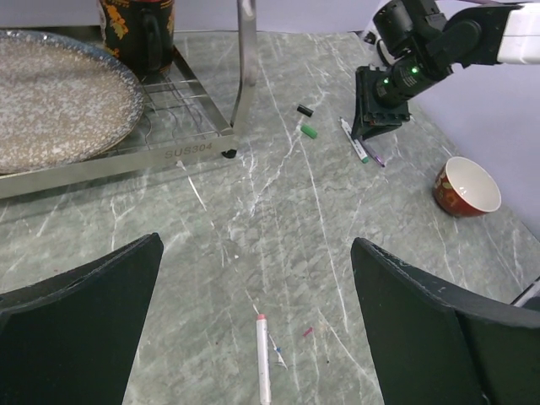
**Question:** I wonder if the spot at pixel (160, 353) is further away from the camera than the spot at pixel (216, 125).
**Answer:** no

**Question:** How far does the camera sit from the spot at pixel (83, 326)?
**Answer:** 0.090 metres

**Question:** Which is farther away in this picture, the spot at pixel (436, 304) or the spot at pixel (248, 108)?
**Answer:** the spot at pixel (248, 108)

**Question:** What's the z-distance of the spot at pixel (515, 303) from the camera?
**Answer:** 0.548 metres

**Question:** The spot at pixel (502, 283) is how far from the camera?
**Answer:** 0.561 metres

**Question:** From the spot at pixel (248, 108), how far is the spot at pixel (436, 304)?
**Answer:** 0.406 metres

